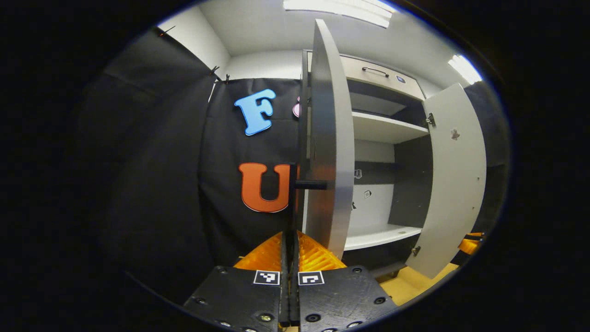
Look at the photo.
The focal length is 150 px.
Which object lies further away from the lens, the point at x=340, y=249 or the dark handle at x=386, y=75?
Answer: the dark handle at x=386, y=75
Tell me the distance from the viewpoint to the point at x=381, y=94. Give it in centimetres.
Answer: approximately 37.3 centimetres
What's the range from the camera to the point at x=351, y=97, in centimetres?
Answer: approximately 43.1 centimetres
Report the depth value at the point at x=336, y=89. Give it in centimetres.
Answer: approximately 9.9 centimetres
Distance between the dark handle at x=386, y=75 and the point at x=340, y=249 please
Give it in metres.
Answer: approximately 0.550 metres
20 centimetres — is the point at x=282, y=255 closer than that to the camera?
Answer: yes
